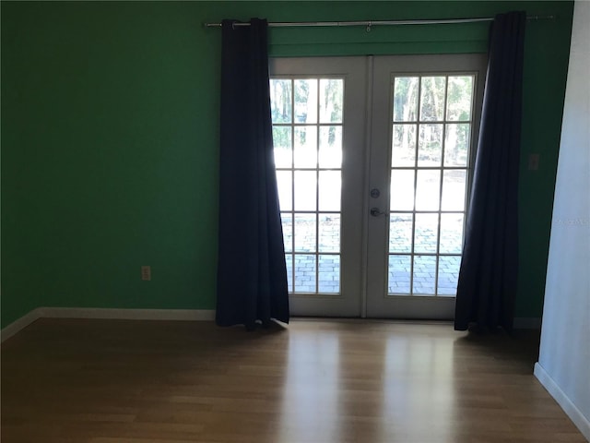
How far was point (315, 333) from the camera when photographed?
3.05m

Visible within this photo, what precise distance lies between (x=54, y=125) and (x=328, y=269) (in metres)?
2.27

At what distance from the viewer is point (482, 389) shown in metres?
2.36

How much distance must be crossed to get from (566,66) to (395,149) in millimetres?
1215

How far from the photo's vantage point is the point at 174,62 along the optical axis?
3002 millimetres

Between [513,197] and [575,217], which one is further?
[513,197]

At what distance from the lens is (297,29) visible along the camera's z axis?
2.92m

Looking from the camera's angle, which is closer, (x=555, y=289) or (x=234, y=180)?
(x=555, y=289)

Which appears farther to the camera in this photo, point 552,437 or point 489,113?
point 489,113

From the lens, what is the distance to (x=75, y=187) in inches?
126

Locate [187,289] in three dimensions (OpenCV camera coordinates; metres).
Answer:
(-0.82, 0.52, 3.29)

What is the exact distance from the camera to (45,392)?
236cm

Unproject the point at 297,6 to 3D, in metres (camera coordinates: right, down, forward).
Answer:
(0.02, -1.45, 2.89)

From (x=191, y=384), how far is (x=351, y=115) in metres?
2.04

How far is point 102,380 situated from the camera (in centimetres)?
247

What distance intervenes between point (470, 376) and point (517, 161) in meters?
1.40

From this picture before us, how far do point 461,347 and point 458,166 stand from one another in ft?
4.08

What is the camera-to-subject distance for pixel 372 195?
313 cm

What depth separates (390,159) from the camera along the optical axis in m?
3.08

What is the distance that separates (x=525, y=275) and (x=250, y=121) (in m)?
2.26

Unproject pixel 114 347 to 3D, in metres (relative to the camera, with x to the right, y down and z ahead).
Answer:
(-1.20, 0.84, 2.86)
